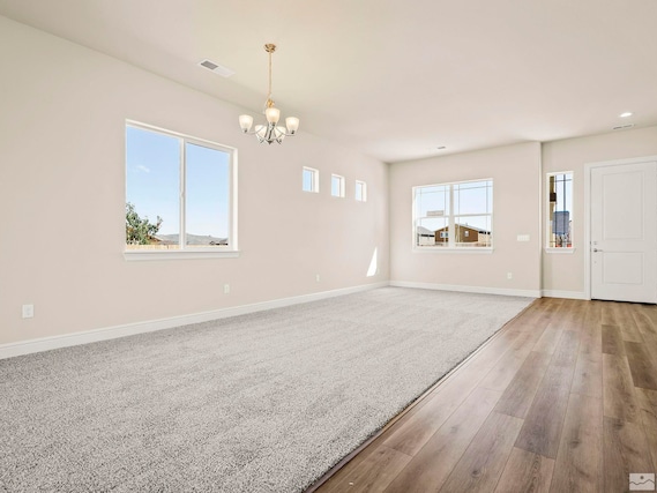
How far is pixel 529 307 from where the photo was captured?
5.55m

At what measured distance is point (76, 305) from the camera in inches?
139

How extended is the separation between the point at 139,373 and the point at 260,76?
3.37 metres

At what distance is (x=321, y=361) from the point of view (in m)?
2.98

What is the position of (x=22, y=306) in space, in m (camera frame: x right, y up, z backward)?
(-2.79, -0.55, -3.22)

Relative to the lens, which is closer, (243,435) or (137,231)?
(243,435)

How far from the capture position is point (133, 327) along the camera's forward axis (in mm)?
3919

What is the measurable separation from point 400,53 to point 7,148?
3795 millimetres

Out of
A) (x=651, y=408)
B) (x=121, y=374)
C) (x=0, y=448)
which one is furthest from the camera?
(x=121, y=374)

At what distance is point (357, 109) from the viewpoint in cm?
516

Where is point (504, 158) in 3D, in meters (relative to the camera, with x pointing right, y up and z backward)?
(3.56, 1.78, -7.10)

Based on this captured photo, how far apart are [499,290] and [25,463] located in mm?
7358

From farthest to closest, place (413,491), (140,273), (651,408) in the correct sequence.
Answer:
(140,273)
(651,408)
(413,491)

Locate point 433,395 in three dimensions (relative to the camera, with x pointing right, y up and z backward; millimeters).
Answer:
(697, -987, -2323)

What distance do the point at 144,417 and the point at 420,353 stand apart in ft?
7.25

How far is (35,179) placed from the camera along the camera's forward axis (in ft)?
10.8

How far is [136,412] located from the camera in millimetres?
2076

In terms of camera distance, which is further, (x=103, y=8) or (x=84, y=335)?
(x=84, y=335)

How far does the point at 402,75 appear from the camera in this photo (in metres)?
4.09

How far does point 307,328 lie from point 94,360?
2.11 meters

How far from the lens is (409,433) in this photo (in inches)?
72.9

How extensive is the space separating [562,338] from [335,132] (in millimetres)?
4608

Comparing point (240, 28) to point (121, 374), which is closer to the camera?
point (121, 374)
